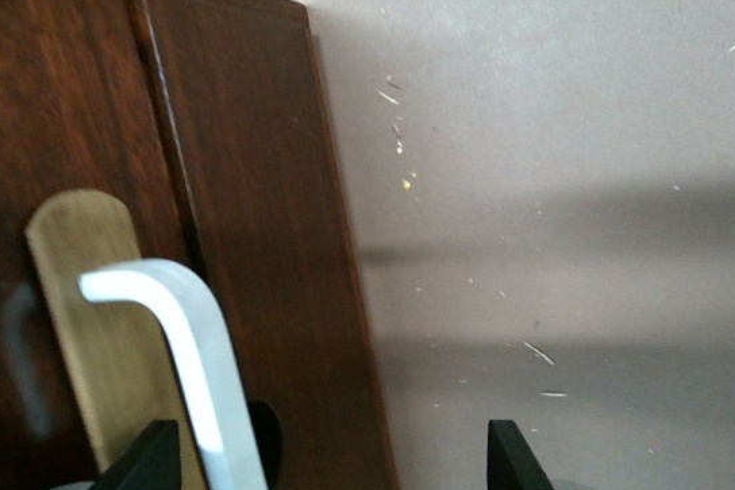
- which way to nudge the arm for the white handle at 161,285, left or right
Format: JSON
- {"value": "left"}
